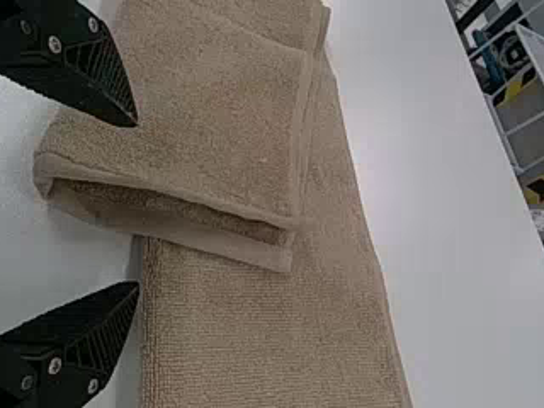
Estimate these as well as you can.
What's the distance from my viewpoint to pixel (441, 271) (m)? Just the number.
0.312
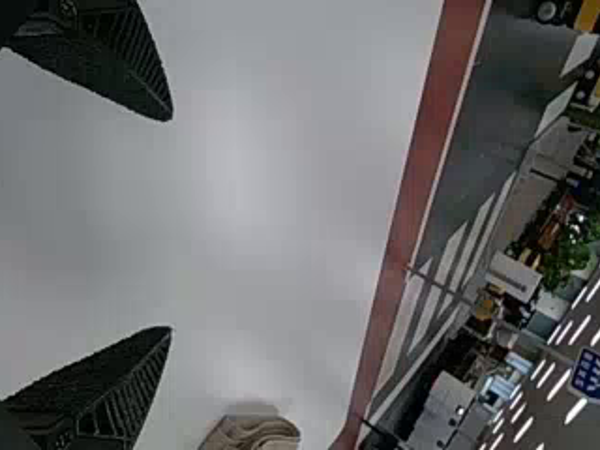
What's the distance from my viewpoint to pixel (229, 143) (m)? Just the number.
0.302
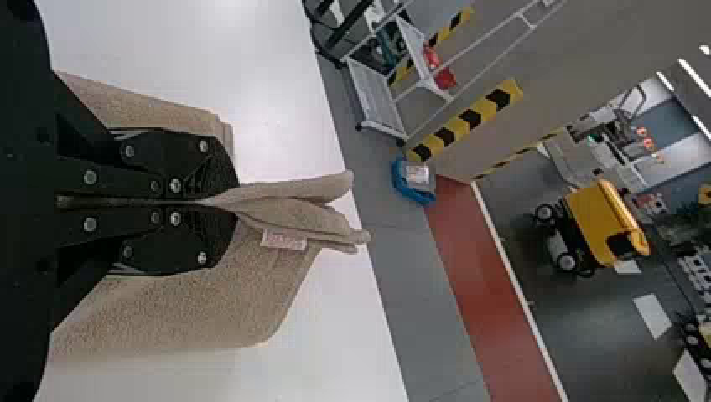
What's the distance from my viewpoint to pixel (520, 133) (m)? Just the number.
2.422
